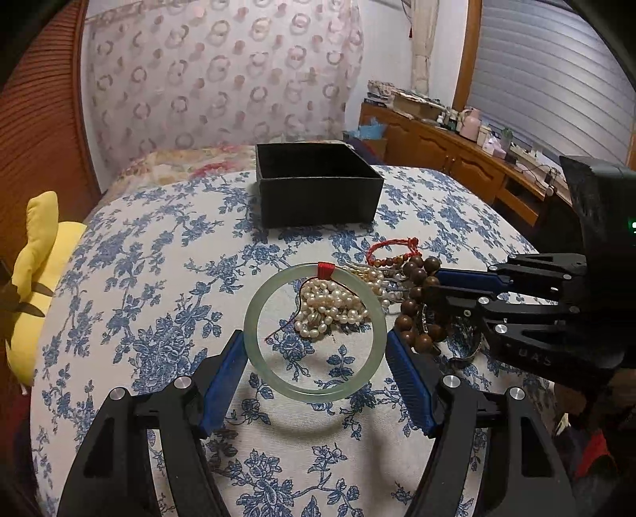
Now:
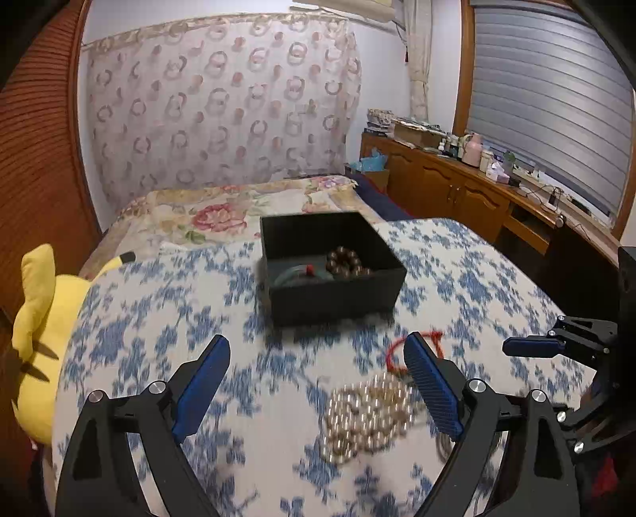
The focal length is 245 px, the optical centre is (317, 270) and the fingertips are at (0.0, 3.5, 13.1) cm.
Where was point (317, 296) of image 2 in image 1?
[302, 191]
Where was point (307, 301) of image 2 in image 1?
[292, 198]
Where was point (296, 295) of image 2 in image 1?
[283, 187]
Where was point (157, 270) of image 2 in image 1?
[159, 195]
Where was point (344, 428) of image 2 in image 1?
[318, 299]
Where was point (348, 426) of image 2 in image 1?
[322, 298]
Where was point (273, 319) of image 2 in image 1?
[261, 223]
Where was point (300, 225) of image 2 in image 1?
[291, 152]
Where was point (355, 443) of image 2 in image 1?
[329, 316]
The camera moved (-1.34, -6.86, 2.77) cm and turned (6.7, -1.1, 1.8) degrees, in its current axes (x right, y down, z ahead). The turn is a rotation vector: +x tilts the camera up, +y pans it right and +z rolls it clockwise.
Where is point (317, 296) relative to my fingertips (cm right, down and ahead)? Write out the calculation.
In image 1: (302, 191)
Lens distortion: small
Corrected for the turn = (302, 191) rotated by (-6.7, 1.1, -1.8) degrees = (305, 222)
Disparity in y = 222 - 296 = -74 px
Pixels from centre = 222 - 270 = -48 px
Depth = (focal length · move down - pixels from centre · move ahead) / disparity = (245 · (-6.86) - (-48) · 2.77) / (-74) = (-1680.7 - (-132.96)) / (-74) = -1547.74 / (-74) = 20.9 cm
Right of the camera = (x - centre x) · depth / focal length = (317 - 317) · 20.9 / 245 = 0.0 cm
Down from the camera = (y - centre y) · depth / focal length = (296 - 270) · 20.9 / 245 = 2.2 cm
Offset = (right, down, depth) - fingertips = (0.0, 2.2, 20.9) - (0.0, 3.5, 13.1) = (0.0, -1.3, 7.8) cm
Is that point where the fingertips would close? no
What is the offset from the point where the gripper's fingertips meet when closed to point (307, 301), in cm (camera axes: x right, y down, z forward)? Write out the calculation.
In image 1: (292, 198)
Lens distortion: small
Corrected for the turn = (292, 198) rotated by (-6.7, 1.1, -1.8) degrees = (296, 229)
Disparity in y = 229 - 301 = -72 px
Pixels from centre = 229 - 270 = -41 px
Depth = (focal length · move down - pixels from centre · move ahead) / disparity = (245 · (-6.86) - (-41) · 2.77) / (-72) = (-1680.7 - (-113.57)) / (-72) = -1567.13 / (-72) = 21.8 cm
Right of the camera = (x - centre x) · depth / focal length = (307 - 317) · 21.8 / 245 = -0.9 cm
Down from the camera = (y - centre y) · depth / focal length = (301 - 270) · 21.8 / 245 = 2.8 cm
Offset = (right, down, depth) - fingertips = (-0.9, 2.8, 21.8) - (0.0, 3.5, 13.1) = (-0.9, -0.7, 8.7) cm
Is that point where the fingertips would close? no
